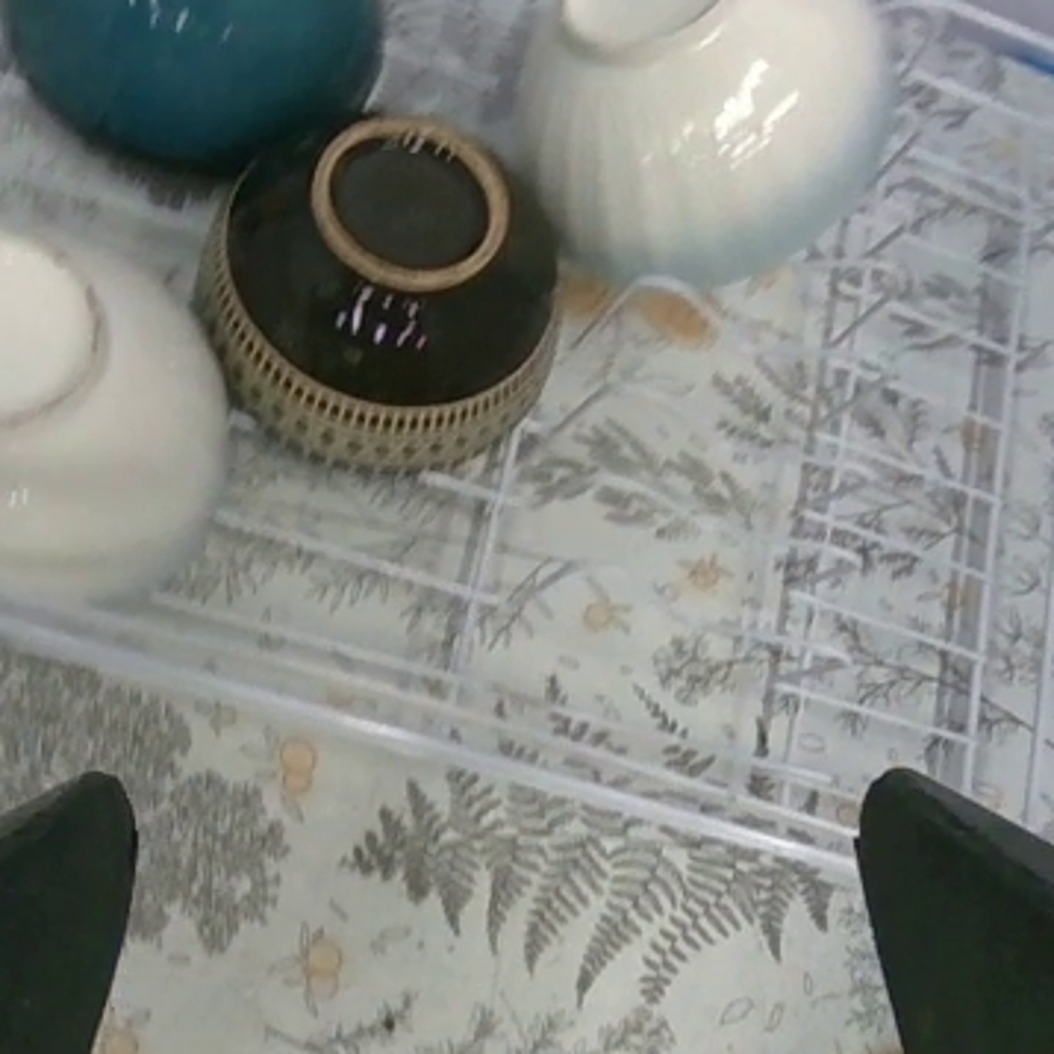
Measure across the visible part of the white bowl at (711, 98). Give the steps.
Actual size ~ 10.7 cm
Edge pixels: (519, 104), (890, 104)
Size in the image = 890 - 519 = 371 px
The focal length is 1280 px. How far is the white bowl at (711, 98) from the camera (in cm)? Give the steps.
Depth = focal length * actual size / size in the image = 1280 * 10.7 / 371 = 36.9 cm
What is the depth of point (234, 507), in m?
0.402
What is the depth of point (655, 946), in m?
0.395
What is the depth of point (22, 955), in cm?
11.6
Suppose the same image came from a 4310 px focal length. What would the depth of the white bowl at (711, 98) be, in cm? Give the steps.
Depth = focal length * actual size / size in the image = 4310 * 10.7 / 371 = 124.3 cm
